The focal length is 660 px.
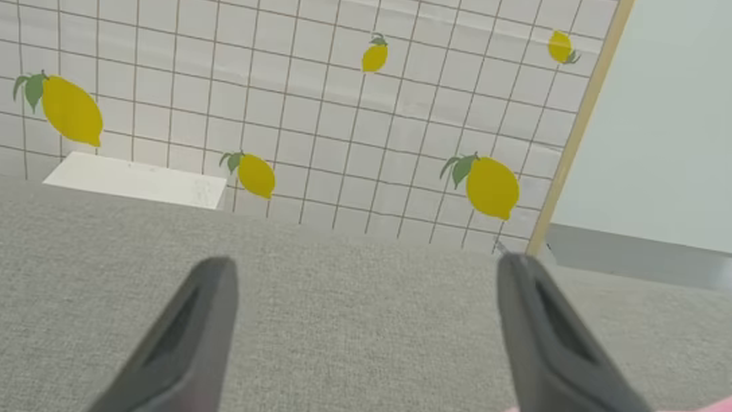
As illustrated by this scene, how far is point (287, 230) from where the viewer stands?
41.0cm

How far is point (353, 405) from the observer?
0.889ft

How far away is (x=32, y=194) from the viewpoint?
382mm

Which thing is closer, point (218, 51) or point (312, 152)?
point (218, 51)

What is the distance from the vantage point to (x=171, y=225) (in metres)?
0.382

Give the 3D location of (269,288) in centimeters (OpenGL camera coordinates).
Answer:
(-5.1, -4.3, -33.7)

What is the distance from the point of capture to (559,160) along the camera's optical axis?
2.980ft

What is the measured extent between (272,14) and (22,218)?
20.56 inches

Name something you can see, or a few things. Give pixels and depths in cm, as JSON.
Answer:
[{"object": "lemon-patterned wall", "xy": [127, 12], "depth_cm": 80.0}]

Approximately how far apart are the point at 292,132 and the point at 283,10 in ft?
0.524

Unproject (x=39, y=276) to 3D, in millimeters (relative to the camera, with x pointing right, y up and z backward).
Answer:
(-158, -34, -306)

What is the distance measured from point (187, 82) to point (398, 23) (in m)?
0.281

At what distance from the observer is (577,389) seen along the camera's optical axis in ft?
0.257

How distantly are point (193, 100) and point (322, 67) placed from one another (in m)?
0.176

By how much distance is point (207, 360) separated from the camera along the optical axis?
8.5cm

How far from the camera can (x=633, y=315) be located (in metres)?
0.399

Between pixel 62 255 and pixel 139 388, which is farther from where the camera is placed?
pixel 62 255

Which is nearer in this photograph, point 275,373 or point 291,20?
point 275,373
